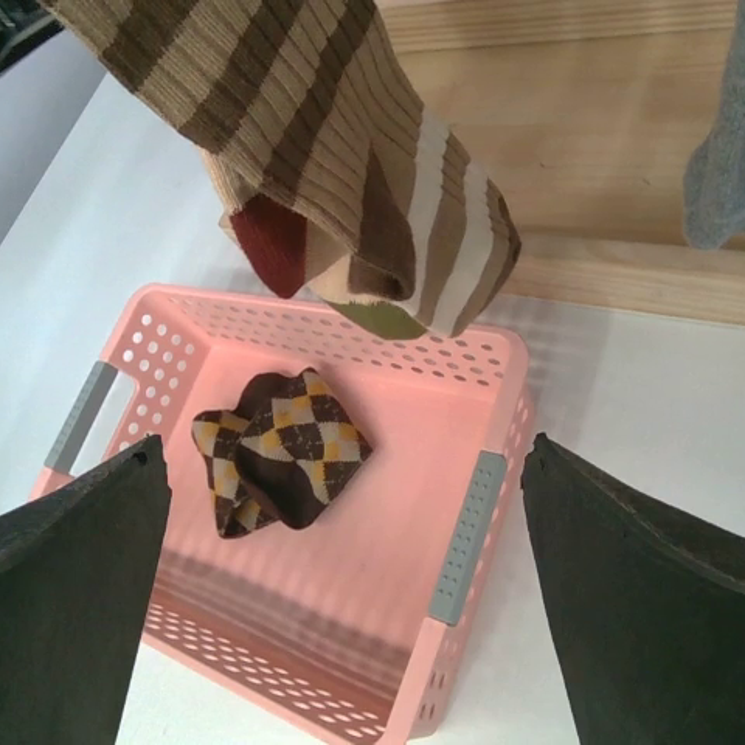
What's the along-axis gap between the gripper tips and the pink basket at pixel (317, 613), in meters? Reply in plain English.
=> Moving straight along its axis, the tool tip reaches the level of the pink basket at pixel (317, 613) after 0.059 m.
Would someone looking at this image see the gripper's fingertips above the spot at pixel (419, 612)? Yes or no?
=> Yes.
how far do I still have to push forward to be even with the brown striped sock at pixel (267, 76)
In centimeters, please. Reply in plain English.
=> Moving straight along its axis, the tool tip reaches the level of the brown striped sock at pixel (267, 76) after 8.5 cm.
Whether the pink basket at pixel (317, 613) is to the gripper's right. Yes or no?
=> no
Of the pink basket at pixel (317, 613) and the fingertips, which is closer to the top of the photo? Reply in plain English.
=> The fingertips are closer to the top edge than the pink basket at pixel (317, 613).
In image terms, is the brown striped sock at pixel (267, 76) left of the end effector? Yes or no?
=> yes
